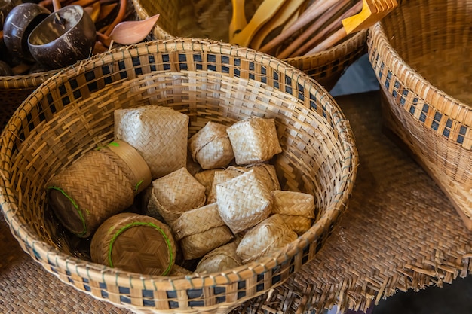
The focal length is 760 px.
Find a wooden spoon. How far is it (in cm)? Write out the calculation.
Location: (129, 32)
Endpoints: (99, 41), (157, 20)
Apparent span = √((157 - 99)² + (41 - 20)²) = 62 px
Real span ≈ 9.5 cm
Depth = focal length · real span / apparent span = 760 · 9.5 / 62 = 116.5 cm
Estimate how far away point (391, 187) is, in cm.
117.8
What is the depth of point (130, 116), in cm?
111.3
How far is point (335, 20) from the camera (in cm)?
125.8
